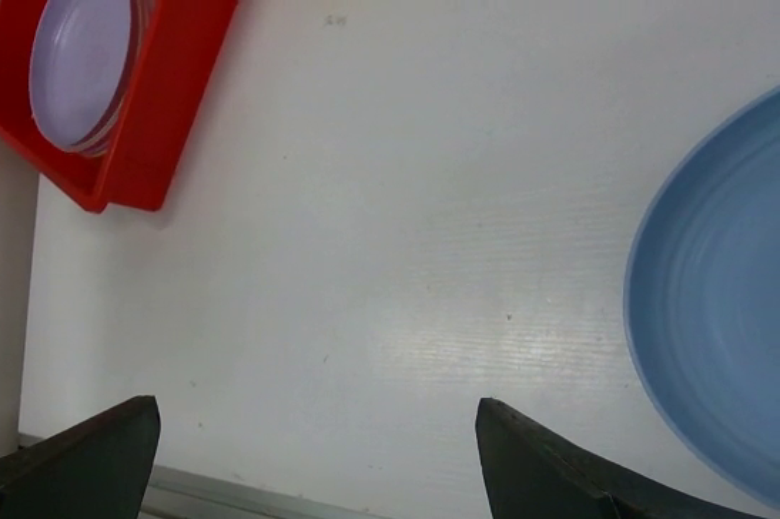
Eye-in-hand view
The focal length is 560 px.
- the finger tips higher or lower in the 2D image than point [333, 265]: lower
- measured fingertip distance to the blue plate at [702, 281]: 23 cm
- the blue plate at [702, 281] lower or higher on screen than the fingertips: higher
